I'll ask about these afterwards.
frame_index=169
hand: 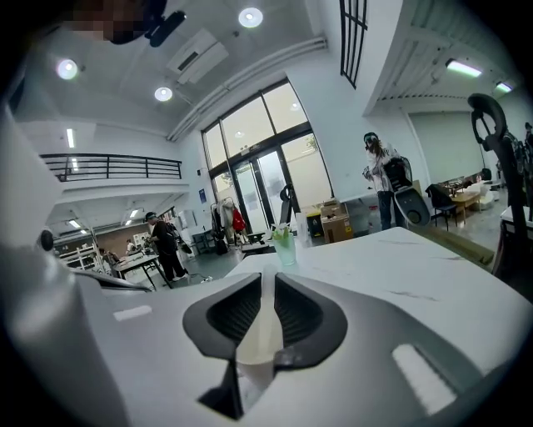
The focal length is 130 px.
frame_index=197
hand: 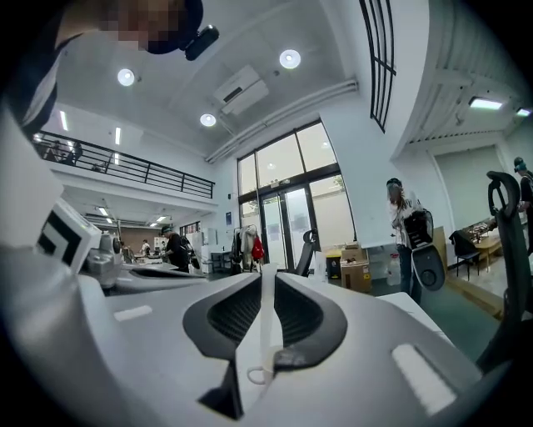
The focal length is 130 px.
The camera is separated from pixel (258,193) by 4.21 m.
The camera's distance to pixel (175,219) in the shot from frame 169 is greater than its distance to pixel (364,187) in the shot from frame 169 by 2.02 m.
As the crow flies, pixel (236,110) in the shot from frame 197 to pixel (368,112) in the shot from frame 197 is 3.84 m.
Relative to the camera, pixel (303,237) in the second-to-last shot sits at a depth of 2.80 m.
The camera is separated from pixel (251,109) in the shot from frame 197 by 3.78 m.
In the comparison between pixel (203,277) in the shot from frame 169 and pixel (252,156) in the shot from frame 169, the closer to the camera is pixel (203,277) in the shot from frame 169.
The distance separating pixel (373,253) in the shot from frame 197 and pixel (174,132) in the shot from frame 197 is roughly 7.28 m.
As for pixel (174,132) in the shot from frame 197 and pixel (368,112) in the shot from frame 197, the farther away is pixel (174,132) in the shot from frame 197.
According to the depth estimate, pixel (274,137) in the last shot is 4.09 m from the camera.
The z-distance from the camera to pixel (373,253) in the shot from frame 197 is 1.92 m.
